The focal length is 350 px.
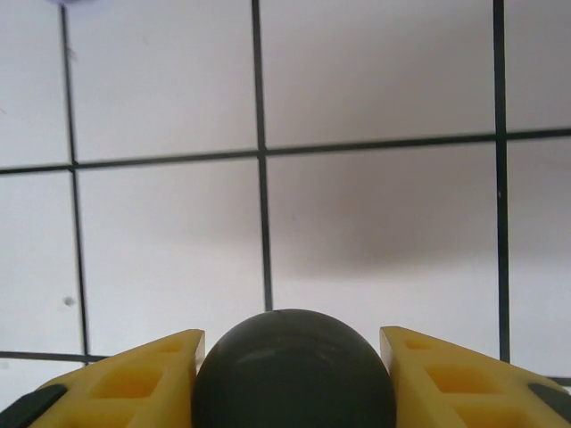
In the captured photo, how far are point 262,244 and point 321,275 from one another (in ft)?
0.099

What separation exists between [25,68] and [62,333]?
140 millimetres

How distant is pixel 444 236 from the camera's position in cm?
14.7

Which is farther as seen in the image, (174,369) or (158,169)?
(158,169)

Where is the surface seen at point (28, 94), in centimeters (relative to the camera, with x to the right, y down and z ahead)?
(-13.4, -6.4, 18.2)

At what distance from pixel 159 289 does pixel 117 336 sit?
0.035m

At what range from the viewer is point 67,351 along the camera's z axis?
0.606 feet

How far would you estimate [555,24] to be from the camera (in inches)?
5.34

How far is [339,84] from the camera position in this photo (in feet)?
0.499

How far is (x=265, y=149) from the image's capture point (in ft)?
0.523

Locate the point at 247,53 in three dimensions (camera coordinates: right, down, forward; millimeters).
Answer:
(-17, -75, 159)

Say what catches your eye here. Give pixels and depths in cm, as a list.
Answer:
- black round case (294, 383): 7.2 cm
- white tiled worktop (383, 240): 15.2 cm

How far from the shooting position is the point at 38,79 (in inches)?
7.09

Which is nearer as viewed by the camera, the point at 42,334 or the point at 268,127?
the point at 268,127

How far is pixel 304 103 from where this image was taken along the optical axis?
6.11 inches

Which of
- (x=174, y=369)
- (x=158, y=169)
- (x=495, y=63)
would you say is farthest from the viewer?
(x=158, y=169)

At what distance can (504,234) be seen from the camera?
0.468 feet

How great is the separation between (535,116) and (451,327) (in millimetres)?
92
